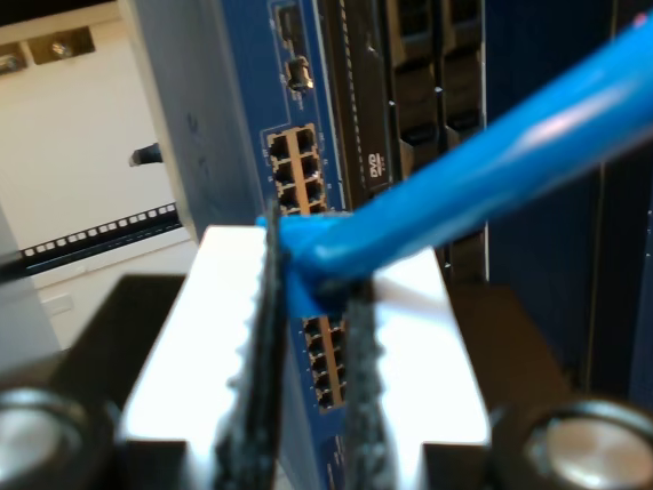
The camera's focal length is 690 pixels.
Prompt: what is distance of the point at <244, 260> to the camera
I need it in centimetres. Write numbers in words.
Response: Ten centimetres.

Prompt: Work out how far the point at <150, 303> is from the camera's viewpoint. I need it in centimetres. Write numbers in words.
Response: Nine centimetres.

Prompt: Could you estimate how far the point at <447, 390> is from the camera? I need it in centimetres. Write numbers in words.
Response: Seven centimetres.

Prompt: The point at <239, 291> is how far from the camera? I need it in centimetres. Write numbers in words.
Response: Nine centimetres.

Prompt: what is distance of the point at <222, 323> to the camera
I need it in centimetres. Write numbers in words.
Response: Eight centimetres.

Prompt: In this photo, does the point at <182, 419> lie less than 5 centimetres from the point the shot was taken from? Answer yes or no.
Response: No.

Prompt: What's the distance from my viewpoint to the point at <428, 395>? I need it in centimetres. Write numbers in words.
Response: Seven centimetres.

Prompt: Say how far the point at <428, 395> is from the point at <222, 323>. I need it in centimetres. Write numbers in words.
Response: Three centimetres.

